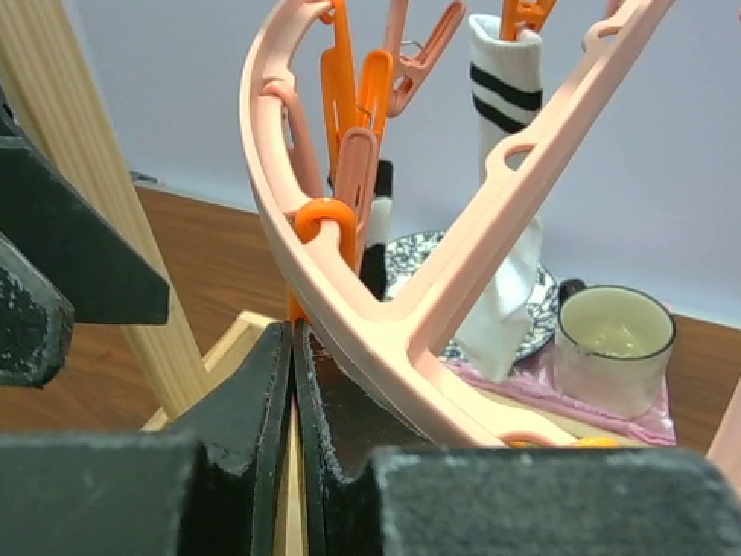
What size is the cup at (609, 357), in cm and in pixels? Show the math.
True span ≈ 11.1 cm
Edges: (601, 409), (621, 286)
Span in the image = sqrt((621 - 601)^2 + (409 - 286)^2) = 125 px
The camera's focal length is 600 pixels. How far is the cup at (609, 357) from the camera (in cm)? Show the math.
Depth = focal length * true span / span in the image = 600 * 11.1 / 125 = 53.3 cm
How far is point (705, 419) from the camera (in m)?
0.509
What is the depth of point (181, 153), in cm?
89.7
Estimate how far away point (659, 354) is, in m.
0.458
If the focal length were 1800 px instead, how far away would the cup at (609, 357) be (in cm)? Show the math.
Depth = focal length * true span / span in the image = 1800 * 11.1 / 125 = 159.8 cm
